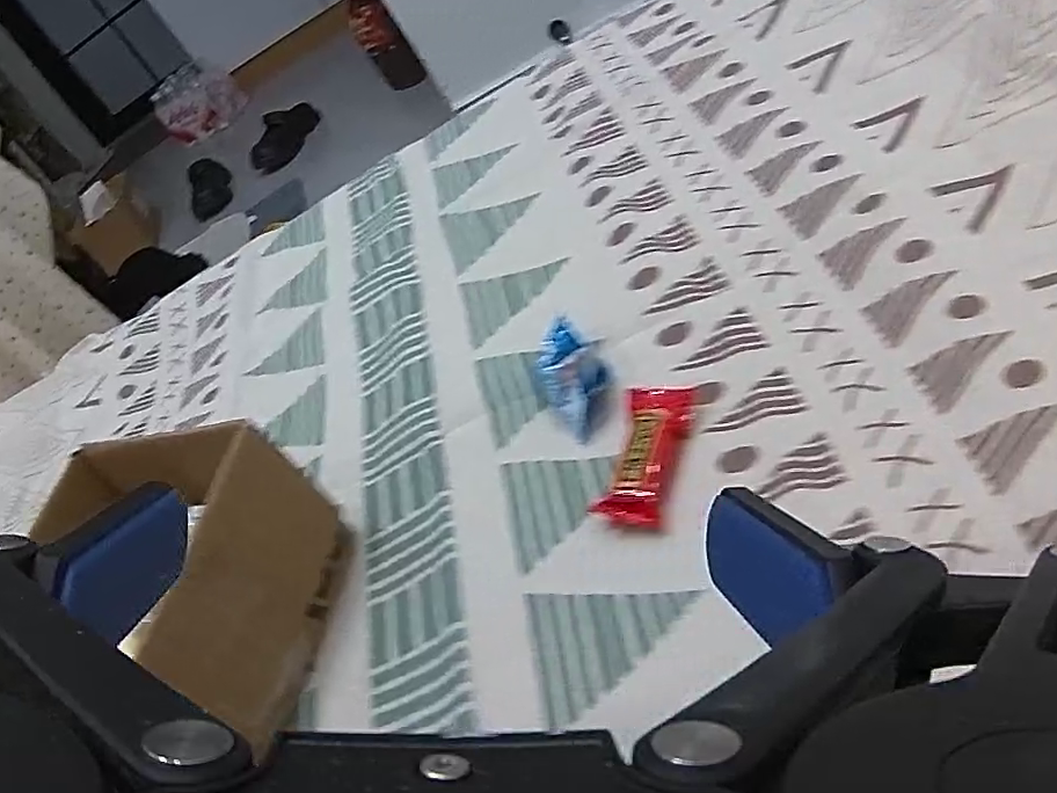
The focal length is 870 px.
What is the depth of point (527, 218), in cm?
57.3
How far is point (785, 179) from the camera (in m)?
0.45
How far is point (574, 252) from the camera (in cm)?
52.0
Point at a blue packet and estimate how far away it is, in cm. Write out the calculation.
Location: (569, 377)
Endpoints: (544, 400), (599, 355)
Apparent size = √((599 - 544)² + (400 - 355)²) = 71 px
Real size ≈ 3.5 cm
Distance = focal length × real size / apparent size = 870 × 3.5 / 71 = 42.9 cm
